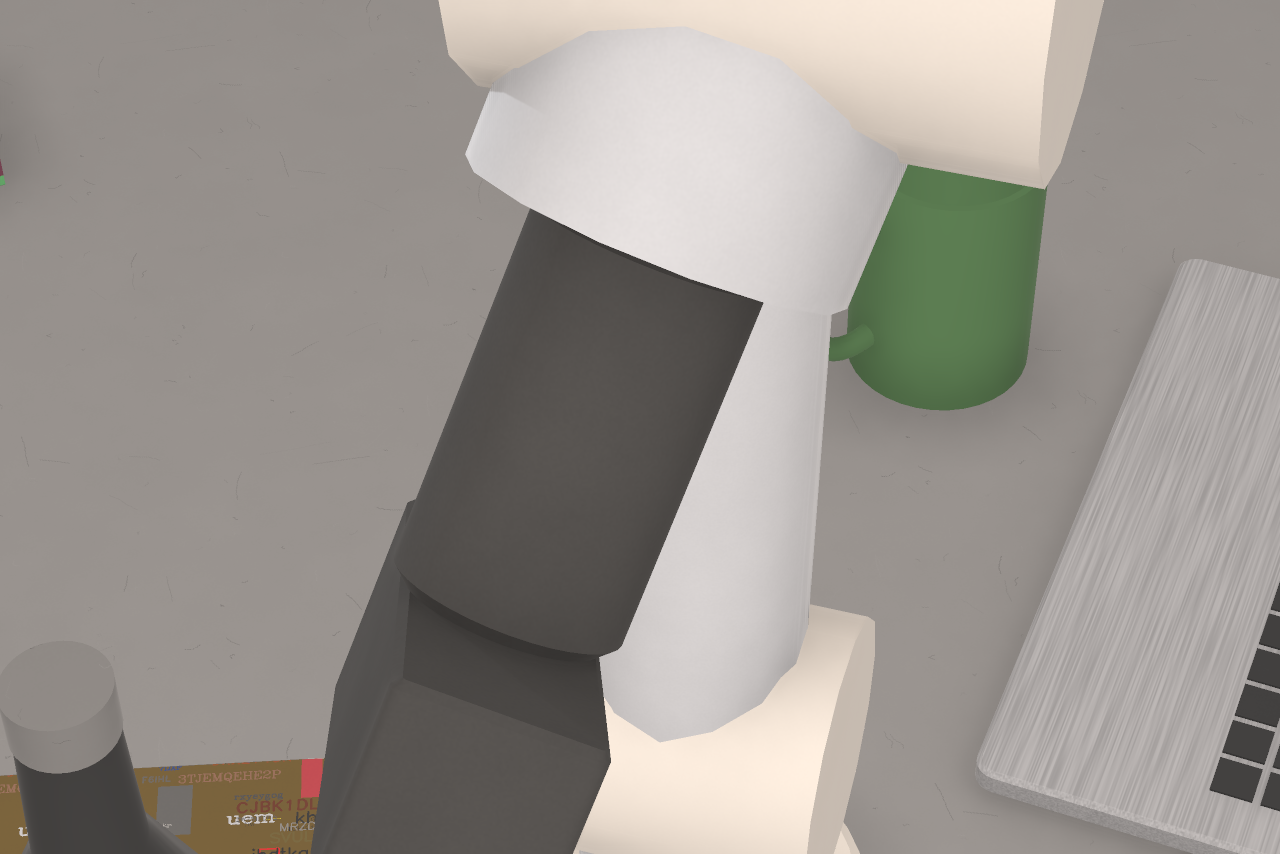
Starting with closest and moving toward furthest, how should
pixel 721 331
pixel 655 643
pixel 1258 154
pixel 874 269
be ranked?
pixel 721 331
pixel 655 643
pixel 874 269
pixel 1258 154

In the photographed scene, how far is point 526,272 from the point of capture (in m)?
0.530

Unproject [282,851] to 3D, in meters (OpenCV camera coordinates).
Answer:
(-0.120, 0.143, 1.008)

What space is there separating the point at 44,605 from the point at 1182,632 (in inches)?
17.53

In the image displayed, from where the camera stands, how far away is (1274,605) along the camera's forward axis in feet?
3.817

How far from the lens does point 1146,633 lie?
1.155 m

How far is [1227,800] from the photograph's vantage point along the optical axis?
43.22 inches

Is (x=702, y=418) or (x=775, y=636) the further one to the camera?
(x=775, y=636)

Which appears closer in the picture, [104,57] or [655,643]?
[655,643]

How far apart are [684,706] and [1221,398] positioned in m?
0.402

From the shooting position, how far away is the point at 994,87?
0.487 m

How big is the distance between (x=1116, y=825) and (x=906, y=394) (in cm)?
23.3

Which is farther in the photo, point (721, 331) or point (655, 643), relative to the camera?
point (655, 643)

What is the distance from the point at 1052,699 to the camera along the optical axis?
3.714ft

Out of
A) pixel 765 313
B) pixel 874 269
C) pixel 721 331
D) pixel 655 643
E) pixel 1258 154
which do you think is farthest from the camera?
pixel 1258 154

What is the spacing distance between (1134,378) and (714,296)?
758mm

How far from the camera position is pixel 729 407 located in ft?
2.792

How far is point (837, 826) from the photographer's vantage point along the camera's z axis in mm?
1002

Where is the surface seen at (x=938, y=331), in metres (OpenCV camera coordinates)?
(0.122, -0.039, 1.227)

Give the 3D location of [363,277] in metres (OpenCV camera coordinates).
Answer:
(-0.122, -0.066, 1.320)

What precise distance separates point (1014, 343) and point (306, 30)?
40.4 centimetres

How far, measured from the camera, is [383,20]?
57.11 inches

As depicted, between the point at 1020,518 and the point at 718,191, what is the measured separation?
28.78 inches
